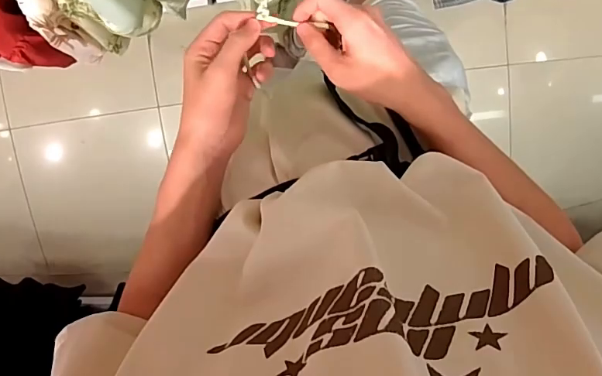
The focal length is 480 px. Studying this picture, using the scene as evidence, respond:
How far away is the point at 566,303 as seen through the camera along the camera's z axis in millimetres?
257

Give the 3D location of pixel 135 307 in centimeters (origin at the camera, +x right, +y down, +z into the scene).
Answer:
(-16.6, 12.5, 45.6)

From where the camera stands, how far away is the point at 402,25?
72.4 cm

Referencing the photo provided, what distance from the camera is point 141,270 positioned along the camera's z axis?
46.4 centimetres

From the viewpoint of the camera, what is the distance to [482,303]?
295mm

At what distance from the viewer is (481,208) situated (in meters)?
0.355

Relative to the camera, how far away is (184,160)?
0.438 metres

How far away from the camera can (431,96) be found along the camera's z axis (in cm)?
43.0

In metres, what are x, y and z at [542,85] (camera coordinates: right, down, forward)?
(0.839, -0.338, 1.485)

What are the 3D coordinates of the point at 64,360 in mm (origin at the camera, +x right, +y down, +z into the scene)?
(-215, 164, 381)

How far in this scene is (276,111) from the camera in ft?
1.724

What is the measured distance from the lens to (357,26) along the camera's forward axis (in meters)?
0.410
